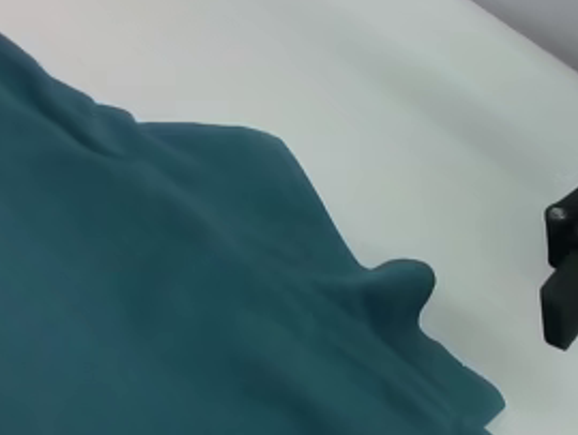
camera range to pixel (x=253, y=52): 61 centimetres
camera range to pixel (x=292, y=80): 61 centimetres
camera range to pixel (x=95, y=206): 45 centimetres
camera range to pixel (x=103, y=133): 48 centimetres
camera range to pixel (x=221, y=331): 42 centimetres
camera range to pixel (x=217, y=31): 61 centimetres
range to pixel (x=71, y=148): 47 centimetres
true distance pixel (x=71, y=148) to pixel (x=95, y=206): 3 centimetres
